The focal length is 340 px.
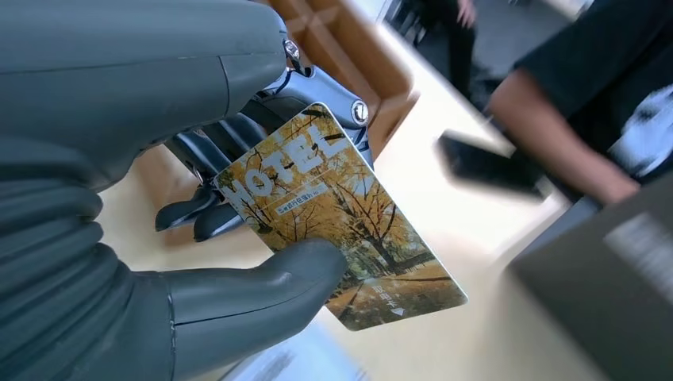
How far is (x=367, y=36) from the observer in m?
0.242
